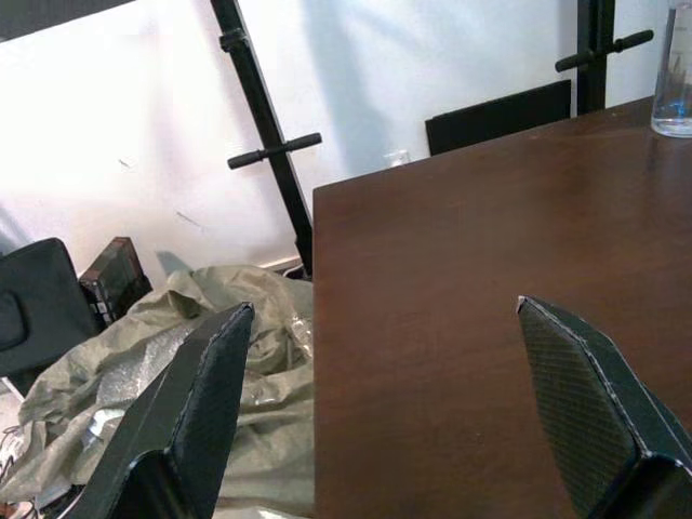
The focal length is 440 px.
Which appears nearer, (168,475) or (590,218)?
(168,475)

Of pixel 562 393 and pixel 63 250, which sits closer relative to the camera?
pixel 562 393

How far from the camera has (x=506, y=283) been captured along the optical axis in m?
0.323

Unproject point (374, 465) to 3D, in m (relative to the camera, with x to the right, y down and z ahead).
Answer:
(0.014, 0.112, 0.232)

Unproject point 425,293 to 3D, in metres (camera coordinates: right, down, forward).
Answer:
(0.061, 0.028, 0.340)

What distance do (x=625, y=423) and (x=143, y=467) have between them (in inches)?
2.95

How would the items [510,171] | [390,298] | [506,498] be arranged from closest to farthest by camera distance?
[506,498] → [390,298] → [510,171]

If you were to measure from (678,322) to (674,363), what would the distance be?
3.4cm

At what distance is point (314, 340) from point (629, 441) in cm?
27.7

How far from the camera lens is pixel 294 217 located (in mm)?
1237

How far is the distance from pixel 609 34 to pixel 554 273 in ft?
3.292

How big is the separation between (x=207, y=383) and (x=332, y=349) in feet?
0.793

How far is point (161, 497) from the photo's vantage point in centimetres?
6.7

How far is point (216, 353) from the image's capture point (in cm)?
8.5

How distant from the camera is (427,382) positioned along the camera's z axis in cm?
26.8

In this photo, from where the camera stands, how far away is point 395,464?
0.751 feet

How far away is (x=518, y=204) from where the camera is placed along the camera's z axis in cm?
40.8

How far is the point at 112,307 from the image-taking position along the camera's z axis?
1.220 meters

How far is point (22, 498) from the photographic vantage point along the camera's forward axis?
2.327 feet

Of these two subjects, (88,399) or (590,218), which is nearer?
(590,218)

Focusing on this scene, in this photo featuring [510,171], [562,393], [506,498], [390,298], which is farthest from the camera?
[510,171]

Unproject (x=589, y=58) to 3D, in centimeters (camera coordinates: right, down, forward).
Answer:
(58.6, -48.3, 103.3)

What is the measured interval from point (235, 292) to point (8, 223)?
1.020m
